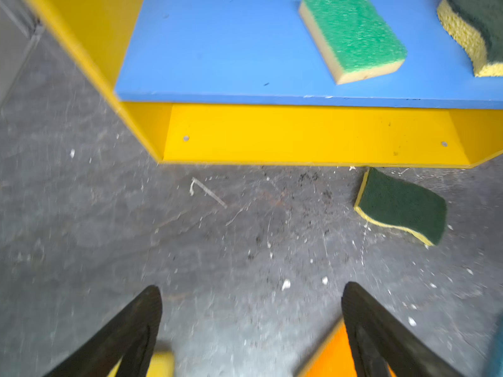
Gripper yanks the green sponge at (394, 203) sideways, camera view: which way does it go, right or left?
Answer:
Left.
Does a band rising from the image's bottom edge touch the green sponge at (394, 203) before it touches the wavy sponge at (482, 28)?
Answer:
Yes.
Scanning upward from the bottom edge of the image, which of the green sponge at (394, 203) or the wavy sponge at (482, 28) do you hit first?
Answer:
The green sponge.
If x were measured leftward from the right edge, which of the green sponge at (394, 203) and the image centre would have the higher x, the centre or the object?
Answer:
The centre.
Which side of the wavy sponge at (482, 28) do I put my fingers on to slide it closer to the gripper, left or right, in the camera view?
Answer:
Right.
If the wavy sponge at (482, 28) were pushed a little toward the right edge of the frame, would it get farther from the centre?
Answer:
Yes.
